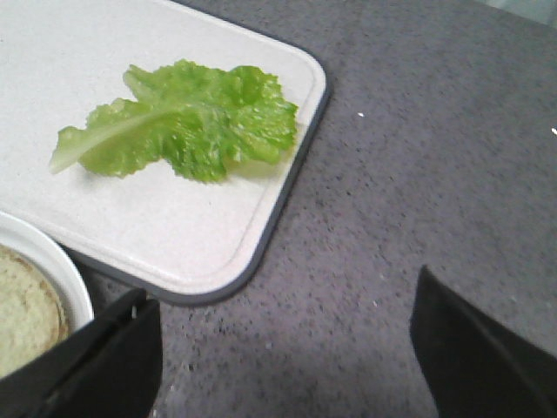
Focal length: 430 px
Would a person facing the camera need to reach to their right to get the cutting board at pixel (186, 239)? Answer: Yes
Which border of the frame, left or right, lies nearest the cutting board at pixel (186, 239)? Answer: Left
